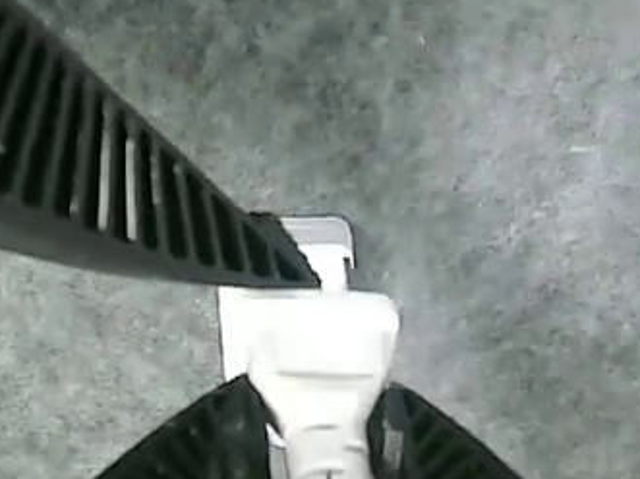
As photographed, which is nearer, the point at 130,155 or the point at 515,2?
the point at 130,155

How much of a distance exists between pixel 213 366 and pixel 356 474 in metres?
0.105

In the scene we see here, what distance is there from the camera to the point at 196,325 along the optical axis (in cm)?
21.5

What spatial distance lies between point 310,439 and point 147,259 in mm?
39

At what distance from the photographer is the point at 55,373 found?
220 mm

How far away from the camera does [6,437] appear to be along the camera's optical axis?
0.744 ft

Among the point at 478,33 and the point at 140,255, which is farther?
the point at 478,33

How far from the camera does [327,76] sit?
191 millimetres

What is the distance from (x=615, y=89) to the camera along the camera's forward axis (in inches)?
7.57

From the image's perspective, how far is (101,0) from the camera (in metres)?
0.186

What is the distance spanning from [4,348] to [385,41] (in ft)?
0.385

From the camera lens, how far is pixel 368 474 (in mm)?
120

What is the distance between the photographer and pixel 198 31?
18.8 centimetres

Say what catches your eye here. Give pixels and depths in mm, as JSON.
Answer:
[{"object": "white plug", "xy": [310, 333], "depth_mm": 124}, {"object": "grey carpet", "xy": [610, 95], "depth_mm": 193}]

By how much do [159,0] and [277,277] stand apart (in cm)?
9.3

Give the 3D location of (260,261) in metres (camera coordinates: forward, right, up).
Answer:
(0.114, -0.008, -0.003)

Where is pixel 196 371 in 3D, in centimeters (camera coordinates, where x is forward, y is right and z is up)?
(22.0, -3.1, -3.3)

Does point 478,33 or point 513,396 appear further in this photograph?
point 513,396
